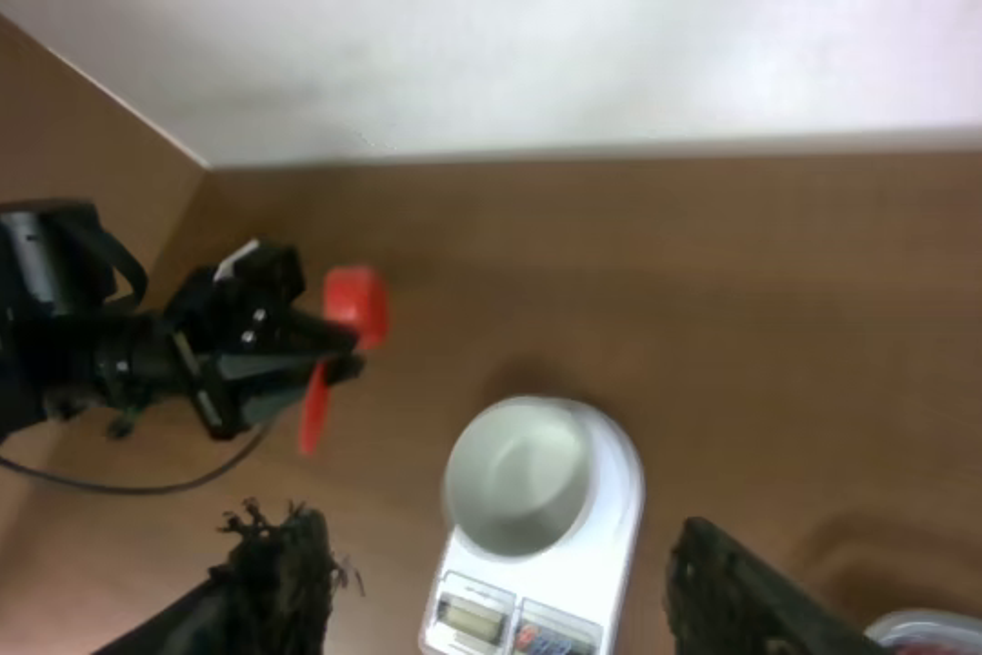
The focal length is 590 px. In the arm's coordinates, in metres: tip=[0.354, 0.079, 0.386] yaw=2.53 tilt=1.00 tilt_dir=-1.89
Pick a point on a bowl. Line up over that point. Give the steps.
Bowl: at (517, 477)
Going straight down, the gripper lands at: (742, 630)
Error right in the image ≈ -0.152 m
Error up in the image ≈ 0.112 m
Image right, in the arm's axes = (cos(yaw), sin(yaw)) = (cos(2.53), sin(2.53)) = (-0.819, 0.574)
Image up, in the arm's axes = (-sin(yaw), cos(yaw)) = (-0.574, -0.819)
Move = error right · image right + error up · image up = -0.152 · (-0.819, 0.574) + 0.112 · (-0.574, -0.819) = (0.060, -0.179) m
Goal = tip + move = (0.354, 0.079) + (0.060, -0.179) = (0.414, -0.100) m
Length of the move = √(0.060² + (-0.179)²) = 0.189 m
Already lined up (within 0.02 m)? 0.189 ≥ 0.02, so no
